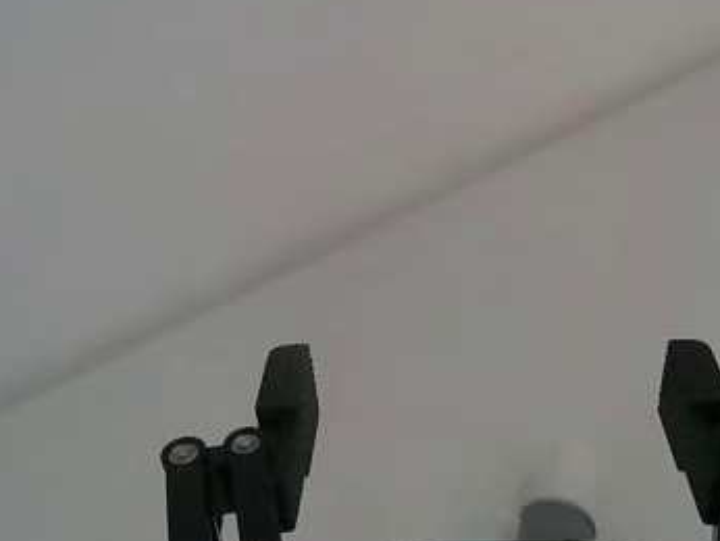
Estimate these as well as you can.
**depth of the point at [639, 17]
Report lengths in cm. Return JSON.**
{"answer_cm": 46.4}

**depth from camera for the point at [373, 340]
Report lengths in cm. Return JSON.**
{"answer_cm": 37.5}

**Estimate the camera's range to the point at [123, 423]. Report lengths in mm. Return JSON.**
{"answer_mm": 354}

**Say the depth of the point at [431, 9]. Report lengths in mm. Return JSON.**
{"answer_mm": 392}

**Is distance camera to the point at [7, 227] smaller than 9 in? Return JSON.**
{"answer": false}

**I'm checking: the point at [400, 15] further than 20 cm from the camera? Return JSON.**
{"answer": true}

